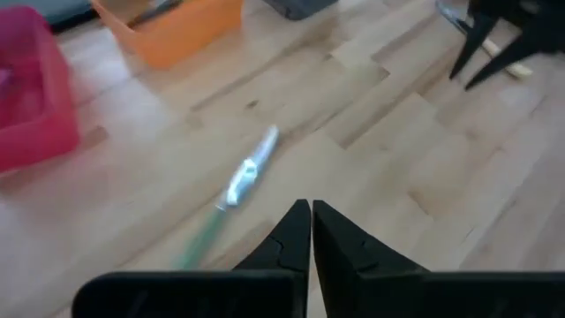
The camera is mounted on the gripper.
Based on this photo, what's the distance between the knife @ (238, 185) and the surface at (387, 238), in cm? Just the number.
17.5
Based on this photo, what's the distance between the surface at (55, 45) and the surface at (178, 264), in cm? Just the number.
32.7
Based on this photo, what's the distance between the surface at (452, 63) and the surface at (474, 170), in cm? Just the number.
19.5
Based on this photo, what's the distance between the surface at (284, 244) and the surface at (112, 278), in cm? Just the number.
4.1
